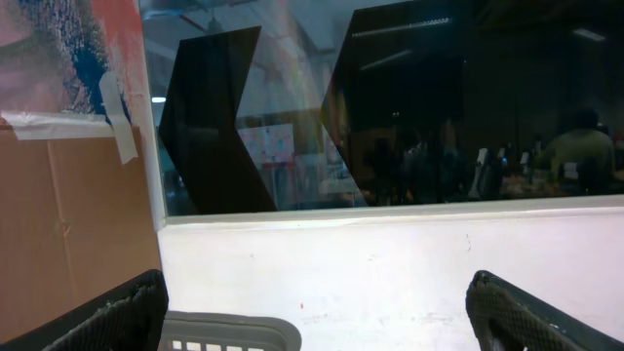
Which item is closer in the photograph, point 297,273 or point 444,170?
point 444,170

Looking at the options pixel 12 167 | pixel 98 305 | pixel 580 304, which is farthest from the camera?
pixel 580 304

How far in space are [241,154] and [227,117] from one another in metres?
0.091

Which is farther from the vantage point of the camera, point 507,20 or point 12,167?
point 507,20

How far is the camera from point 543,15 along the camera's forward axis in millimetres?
588

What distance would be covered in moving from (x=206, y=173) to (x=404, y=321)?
1.823 feet

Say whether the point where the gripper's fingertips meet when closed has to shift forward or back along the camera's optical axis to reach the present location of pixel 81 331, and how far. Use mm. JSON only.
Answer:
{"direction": "back", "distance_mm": 31}

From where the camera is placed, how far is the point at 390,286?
26.01 inches

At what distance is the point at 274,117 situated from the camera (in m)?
0.714

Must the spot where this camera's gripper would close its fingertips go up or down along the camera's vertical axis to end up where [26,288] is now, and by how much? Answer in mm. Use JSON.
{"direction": "down", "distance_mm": 136}

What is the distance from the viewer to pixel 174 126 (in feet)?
2.508

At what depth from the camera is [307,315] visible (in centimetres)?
70.4

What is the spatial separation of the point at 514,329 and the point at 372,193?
0.621 meters

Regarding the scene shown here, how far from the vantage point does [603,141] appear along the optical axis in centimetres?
59.4

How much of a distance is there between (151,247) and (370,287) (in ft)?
1.653

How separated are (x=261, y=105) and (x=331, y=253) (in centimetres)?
36.1

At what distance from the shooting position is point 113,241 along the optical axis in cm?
62.9

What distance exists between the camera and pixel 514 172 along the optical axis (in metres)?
0.630

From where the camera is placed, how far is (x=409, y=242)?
644 mm

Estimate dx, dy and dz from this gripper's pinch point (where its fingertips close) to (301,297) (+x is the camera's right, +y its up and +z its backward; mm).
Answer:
(-26, -237, -607)

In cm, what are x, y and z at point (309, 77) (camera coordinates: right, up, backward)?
(-1.0, 21.3, -68.7)

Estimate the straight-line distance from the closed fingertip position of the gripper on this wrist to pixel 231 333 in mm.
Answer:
421

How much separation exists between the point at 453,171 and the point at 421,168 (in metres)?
0.064

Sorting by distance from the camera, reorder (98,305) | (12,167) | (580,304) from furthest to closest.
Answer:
(580,304) → (12,167) → (98,305)

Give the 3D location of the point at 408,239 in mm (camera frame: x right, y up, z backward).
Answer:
(191, -130, -644)

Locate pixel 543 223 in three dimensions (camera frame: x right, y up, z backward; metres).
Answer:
(0.434, -0.091, -0.593)
